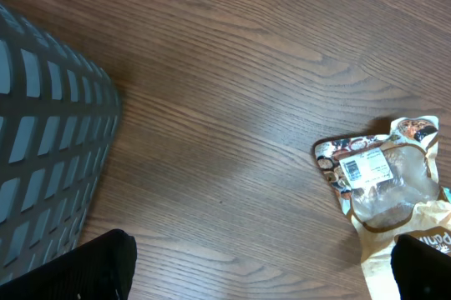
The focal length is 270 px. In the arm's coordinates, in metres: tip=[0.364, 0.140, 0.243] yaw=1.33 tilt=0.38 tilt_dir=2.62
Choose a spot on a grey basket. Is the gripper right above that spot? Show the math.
Grey basket: pixel (57, 103)
Where the gripper would land: (239, 158)
Error right in the image ≈ -0.115 m
Error up in the image ≈ 0.054 m
Image right, in the arm's axes = (cos(yaw), sin(yaw)) = (cos(1.33), sin(1.33)) = (0.238, 0.971)
Image up, in the arm's axes = (-sin(yaw), cos(yaw)) = (-0.971, 0.238)
Move = error right × image right + error up × image up = -0.115 × (0.238, 0.971) + 0.054 × (-0.971, 0.238) = (-0.080, -0.099) m
Target = tip + move = (0.364, 0.140) + (-0.080, -0.099) = (0.284, 0.041) m
Distance to move = √((-0.080)² + (-0.099)²) = 0.127 m
Lined up (within 0.02 m)? 0.127 ≥ 0.02, so no
